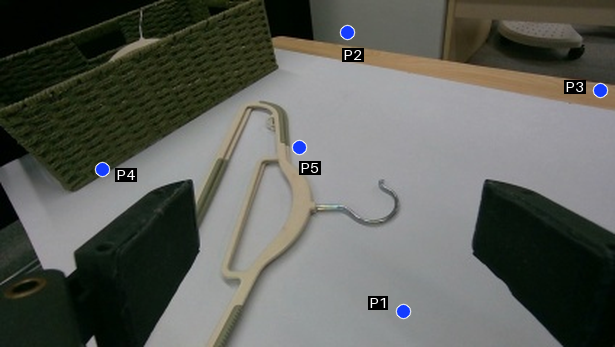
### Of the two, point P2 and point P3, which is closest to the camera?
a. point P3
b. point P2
a

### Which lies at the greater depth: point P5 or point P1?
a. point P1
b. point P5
b

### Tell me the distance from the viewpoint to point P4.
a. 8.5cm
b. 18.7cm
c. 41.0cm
c

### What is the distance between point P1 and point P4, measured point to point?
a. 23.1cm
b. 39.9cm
b

